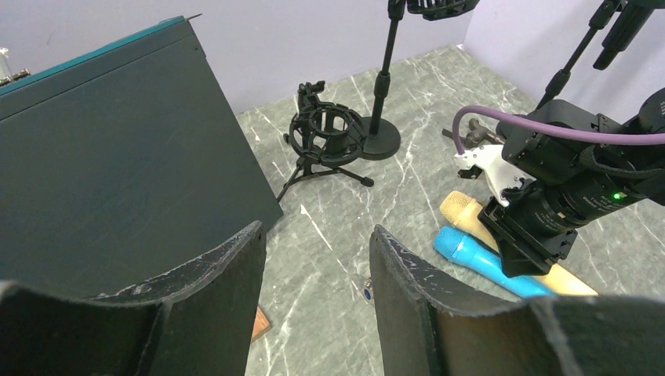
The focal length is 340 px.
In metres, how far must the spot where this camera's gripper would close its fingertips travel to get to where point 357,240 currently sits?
0.386

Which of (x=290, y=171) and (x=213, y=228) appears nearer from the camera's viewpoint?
(x=213, y=228)

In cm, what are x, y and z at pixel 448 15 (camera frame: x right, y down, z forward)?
(14.4, -21.6, 41.4)

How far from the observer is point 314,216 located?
0.555 meters

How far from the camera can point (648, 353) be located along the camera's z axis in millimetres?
31

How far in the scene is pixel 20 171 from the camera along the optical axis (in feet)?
0.948

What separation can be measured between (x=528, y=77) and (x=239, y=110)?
0.679 metres

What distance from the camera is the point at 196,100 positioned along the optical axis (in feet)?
1.256

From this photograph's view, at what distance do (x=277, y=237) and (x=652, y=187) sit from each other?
1.427 ft

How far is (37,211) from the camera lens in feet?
0.995

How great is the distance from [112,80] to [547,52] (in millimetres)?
833

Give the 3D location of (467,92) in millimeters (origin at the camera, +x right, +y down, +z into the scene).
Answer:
(313, -224, 774)

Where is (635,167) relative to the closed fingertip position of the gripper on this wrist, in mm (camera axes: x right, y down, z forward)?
(254, -36, 124)

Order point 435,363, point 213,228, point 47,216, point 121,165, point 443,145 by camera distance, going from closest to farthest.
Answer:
point 435,363 → point 47,216 → point 121,165 → point 213,228 → point 443,145

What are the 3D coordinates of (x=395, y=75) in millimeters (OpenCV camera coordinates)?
(153, -274, 806)

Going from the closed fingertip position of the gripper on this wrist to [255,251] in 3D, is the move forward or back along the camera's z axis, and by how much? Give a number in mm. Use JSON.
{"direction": "back", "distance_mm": 22}

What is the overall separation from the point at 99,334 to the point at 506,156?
13.95 inches

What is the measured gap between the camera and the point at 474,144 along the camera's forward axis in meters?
0.650

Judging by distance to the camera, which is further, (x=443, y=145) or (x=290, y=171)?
(x=443, y=145)

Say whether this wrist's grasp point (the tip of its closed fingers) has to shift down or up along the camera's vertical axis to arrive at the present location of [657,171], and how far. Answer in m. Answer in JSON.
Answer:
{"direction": "up", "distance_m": 0.032}

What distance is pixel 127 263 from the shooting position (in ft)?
1.205

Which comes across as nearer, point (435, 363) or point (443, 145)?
point (435, 363)

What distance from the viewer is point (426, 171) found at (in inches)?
24.47

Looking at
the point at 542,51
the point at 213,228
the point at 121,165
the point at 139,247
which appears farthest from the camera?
the point at 542,51

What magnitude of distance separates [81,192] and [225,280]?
0.317m

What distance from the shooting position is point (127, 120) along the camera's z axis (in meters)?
0.338

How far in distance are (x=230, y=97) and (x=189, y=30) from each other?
31.9 cm
